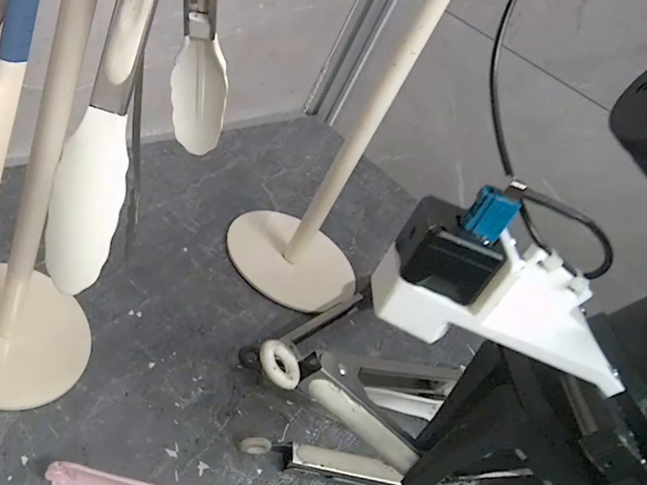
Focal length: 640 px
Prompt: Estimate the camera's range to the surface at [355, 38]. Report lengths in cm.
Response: That's 94.2 cm.

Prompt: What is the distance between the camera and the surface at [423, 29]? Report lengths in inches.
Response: Somewhere near 22.2 in.

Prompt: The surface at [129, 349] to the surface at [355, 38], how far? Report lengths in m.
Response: approx 0.578 m

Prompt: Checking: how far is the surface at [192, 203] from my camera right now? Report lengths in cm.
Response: Roughly 69.7 cm from the viewpoint.

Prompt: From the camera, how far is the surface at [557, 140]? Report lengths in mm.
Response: I'd say 862 mm.

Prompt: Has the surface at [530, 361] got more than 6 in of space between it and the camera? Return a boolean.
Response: True

